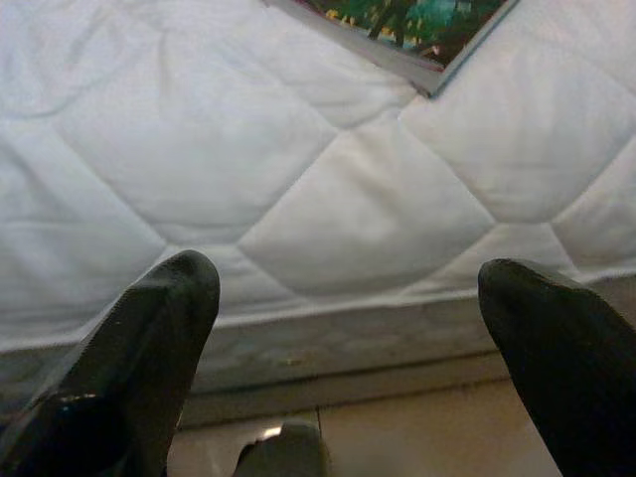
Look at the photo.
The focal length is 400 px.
Comparing how far the spot at (136, 167) and the spot at (244, 341) are from the camera, the nearer is the spot at (136, 167).
The distance between the lens and the spot at (481, 86) is 230 millimeters.
In the real scene, the spot at (541, 174) and the spot at (244, 341) are separated by 223 millimeters, point to point.
As the crow flies, the spot at (481, 86) to the spot at (52, 263) is 257 millimeters.
From the look of it, the spot at (331, 114) is 225 millimeters from the camera.
The distance from the camera to the spot at (52, 263) is 215 millimeters.
The depth of the spot at (541, 174) is 234 millimeters.
The distance from the camera to the spot at (110, 42) is 238 millimeters.
